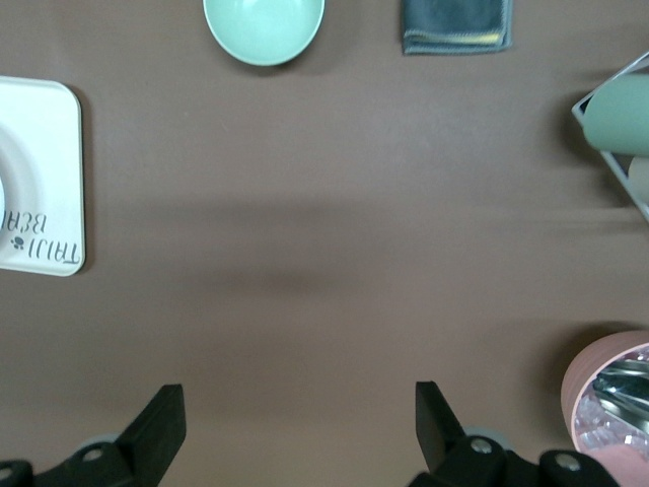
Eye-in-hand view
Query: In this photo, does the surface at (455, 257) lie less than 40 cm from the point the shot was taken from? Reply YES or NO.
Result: NO
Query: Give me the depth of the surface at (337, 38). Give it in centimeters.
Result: 47.5
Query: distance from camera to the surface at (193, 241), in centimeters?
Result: 54.6
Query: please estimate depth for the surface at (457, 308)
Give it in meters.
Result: 0.528
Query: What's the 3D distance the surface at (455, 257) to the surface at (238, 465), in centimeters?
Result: 46.3
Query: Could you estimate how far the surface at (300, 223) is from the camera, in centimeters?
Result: 52.6
